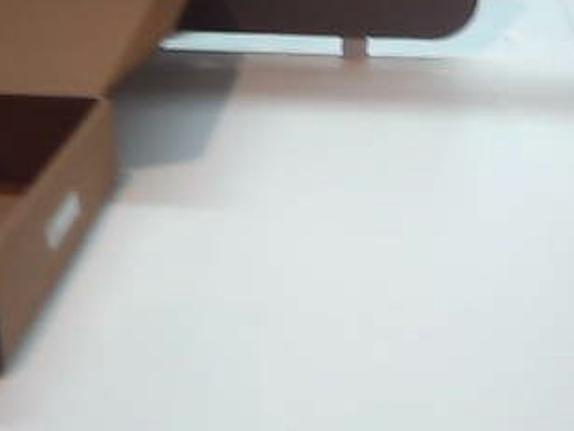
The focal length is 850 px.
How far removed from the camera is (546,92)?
673mm

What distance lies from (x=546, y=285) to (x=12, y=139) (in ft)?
1.081

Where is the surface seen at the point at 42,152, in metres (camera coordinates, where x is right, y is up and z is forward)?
(-0.151, 0.039, 0.536)

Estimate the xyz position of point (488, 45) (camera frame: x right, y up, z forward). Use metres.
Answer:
(0.183, 0.154, 0.769)

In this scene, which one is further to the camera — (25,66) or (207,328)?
(25,66)

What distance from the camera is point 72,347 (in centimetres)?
40.9

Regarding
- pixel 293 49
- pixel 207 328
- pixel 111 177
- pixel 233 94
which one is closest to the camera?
pixel 207 328

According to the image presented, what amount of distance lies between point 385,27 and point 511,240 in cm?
30.0

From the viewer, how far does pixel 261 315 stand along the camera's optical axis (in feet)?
1.408

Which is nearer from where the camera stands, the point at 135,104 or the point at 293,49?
the point at 135,104

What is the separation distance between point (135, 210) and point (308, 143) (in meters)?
0.140

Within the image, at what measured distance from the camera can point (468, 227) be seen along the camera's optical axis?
0.499 meters

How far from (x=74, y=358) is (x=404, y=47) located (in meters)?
0.469

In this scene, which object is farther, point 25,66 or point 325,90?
point 325,90

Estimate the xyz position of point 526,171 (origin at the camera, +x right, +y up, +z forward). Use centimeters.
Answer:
(15.9, 2.9, 56.0)

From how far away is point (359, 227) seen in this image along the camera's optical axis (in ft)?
1.641

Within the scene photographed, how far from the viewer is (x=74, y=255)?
47.7 centimetres

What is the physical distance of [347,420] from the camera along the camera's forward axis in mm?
364

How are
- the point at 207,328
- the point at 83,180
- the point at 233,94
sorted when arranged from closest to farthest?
1. the point at 207,328
2. the point at 83,180
3. the point at 233,94

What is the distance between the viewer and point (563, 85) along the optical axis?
68.9 cm

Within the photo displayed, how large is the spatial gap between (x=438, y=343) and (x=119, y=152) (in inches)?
11.00

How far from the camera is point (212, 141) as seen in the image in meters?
0.601

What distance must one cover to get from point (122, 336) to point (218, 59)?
38.0 cm
